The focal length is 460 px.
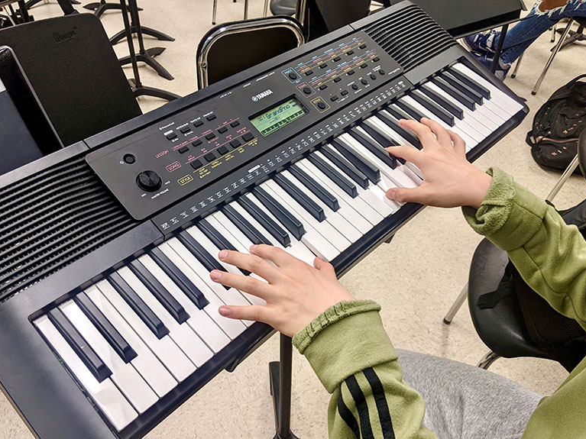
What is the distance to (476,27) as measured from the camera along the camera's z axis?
1457mm

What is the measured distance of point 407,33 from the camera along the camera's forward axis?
106 centimetres

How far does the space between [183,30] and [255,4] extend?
670 millimetres

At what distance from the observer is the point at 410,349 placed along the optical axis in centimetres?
146

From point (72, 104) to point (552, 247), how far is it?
883mm

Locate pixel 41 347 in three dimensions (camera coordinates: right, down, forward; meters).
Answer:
(-0.29, 0.15, 0.53)

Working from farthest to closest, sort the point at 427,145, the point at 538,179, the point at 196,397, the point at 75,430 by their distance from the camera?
the point at 538,179
the point at 196,397
the point at 427,145
the point at 75,430

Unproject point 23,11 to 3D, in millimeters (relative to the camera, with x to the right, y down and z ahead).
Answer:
(-1191, -921, 2002)

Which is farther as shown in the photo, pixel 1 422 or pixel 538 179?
pixel 538 179

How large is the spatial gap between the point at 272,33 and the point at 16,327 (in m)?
0.84

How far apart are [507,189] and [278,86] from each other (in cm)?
45

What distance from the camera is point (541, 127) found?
221cm

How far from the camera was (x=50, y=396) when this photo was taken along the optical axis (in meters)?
0.50

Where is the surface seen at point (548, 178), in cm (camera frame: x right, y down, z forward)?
(118, -19, 215)

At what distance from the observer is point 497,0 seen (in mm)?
1483

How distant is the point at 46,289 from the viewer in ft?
1.84

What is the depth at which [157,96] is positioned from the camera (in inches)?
88.0

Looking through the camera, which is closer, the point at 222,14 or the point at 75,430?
the point at 75,430

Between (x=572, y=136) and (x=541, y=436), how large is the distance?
185 cm

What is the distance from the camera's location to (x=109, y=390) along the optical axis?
530 mm

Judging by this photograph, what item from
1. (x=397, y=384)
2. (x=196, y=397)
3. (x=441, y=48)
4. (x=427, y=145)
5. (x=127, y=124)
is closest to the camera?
(x=397, y=384)

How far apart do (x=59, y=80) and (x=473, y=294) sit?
3.14 feet

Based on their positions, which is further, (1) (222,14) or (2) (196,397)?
(1) (222,14)
